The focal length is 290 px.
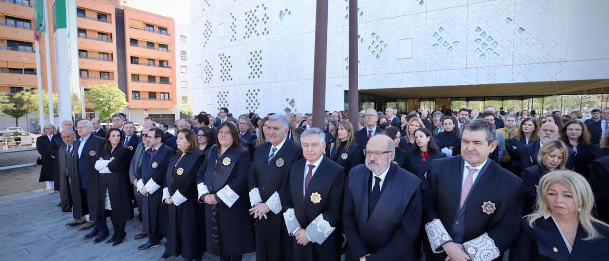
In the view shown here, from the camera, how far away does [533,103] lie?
20828 mm

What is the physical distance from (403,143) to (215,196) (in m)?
3.48

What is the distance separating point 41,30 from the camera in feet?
38.0

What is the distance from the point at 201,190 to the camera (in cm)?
390

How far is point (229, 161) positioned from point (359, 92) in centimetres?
1488

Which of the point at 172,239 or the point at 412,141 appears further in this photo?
the point at 412,141

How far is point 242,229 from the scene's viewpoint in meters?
3.92

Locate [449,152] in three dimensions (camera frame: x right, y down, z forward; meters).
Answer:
(2.64, 0.40, 5.31)

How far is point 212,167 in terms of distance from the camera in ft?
13.0

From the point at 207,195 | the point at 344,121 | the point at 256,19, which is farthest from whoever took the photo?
the point at 256,19

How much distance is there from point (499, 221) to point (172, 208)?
3885 millimetres

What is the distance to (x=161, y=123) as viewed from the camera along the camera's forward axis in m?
8.44

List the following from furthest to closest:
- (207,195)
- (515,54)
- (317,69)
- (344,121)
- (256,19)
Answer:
(256,19)
(515,54)
(317,69)
(344,121)
(207,195)

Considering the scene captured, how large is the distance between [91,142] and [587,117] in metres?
24.1

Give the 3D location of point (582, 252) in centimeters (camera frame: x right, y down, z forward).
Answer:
(197, 86, 207)

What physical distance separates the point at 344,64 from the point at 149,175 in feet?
46.4

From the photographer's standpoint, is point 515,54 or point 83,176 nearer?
point 83,176

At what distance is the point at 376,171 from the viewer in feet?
8.76

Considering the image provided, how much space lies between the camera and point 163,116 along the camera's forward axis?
4725 centimetres

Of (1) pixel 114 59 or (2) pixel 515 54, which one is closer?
(2) pixel 515 54

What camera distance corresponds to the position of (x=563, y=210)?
2.14 m

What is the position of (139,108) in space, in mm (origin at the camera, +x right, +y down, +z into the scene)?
(-24526, -3291, 43500)

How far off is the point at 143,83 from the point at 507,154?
47.8 m
